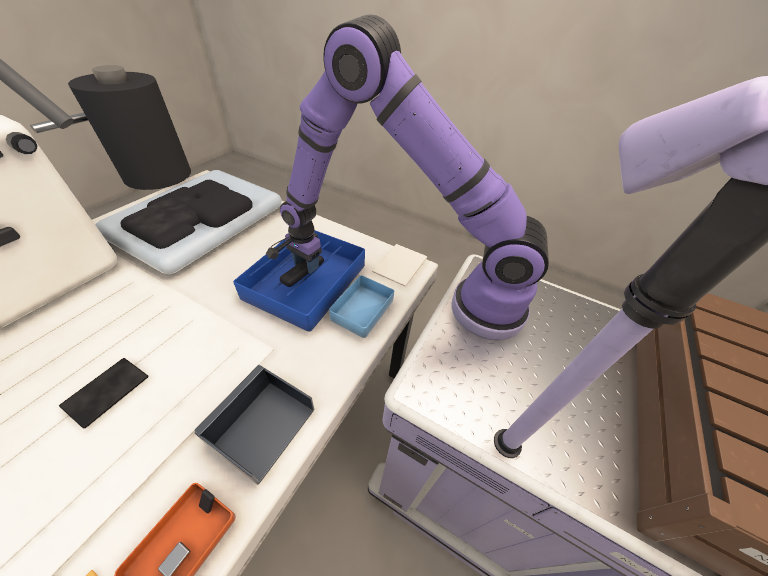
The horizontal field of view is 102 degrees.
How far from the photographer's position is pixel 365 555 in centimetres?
119.4

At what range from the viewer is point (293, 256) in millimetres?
968

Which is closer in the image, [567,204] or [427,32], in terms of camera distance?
[427,32]

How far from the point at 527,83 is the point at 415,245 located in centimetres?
124.8

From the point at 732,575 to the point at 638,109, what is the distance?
2.02m

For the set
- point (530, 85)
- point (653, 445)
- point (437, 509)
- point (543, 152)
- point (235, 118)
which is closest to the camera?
point (653, 445)

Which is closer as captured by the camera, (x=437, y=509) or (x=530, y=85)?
(x=437, y=509)

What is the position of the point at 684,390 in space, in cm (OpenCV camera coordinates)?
(52.7, 18.0, 55.0)

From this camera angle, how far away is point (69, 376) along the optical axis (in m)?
0.77

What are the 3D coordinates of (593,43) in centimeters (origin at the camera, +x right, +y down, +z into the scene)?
(107.4, -125.4, 160.9)

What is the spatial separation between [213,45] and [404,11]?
189.7cm

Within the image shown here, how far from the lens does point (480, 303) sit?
0.72m

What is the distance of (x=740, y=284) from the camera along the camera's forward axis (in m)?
1.92

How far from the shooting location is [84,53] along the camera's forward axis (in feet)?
7.16

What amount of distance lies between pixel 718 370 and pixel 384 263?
34.06 inches

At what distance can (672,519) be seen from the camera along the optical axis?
0.46 metres

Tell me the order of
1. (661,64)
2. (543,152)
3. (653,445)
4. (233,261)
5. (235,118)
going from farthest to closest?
(235,118) > (543,152) > (661,64) > (233,261) > (653,445)

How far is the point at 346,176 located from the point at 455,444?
107.82 inches

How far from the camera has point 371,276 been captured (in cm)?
110.1

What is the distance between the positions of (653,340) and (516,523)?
20.86 inches

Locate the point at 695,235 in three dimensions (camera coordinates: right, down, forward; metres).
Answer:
(0.247, -0.042, 0.248)

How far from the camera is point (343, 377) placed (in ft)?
2.72

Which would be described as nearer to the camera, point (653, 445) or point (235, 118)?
point (653, 445)
